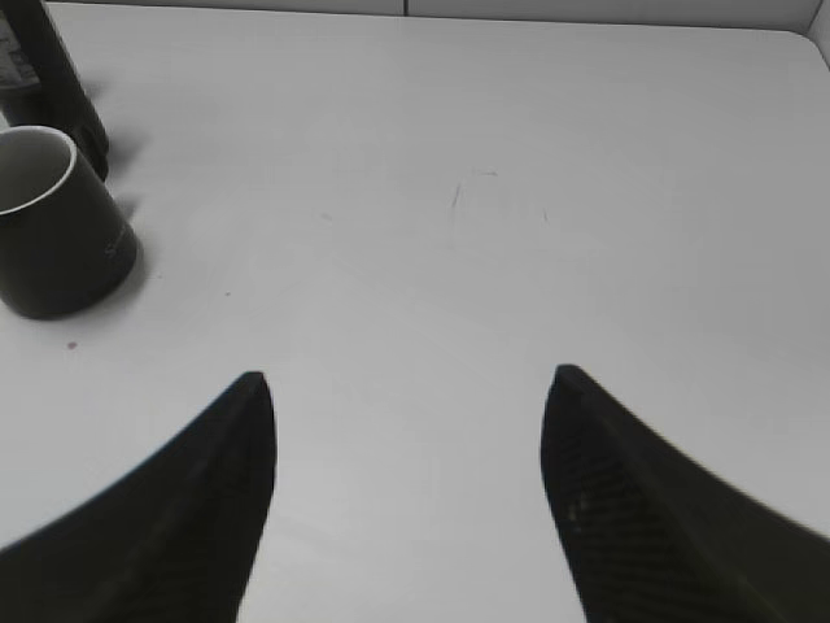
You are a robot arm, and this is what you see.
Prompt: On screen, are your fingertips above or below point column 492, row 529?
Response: The fingertips appear above point column 492, row 529 in the 2D image.

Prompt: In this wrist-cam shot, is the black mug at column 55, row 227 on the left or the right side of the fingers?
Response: Left!

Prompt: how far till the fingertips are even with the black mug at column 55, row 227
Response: I'd say 0.251 meters.

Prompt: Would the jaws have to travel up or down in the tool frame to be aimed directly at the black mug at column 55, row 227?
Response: It's down.

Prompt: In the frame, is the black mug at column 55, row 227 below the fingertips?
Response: No.

